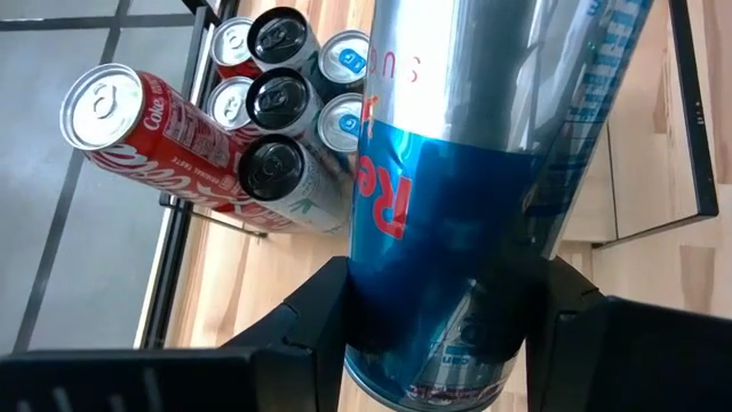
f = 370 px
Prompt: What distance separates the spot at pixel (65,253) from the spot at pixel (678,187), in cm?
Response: 204.8

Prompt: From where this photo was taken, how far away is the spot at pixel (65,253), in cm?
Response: 159.0

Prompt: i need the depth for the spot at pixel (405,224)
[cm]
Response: 7.5

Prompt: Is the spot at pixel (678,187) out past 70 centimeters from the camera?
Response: no

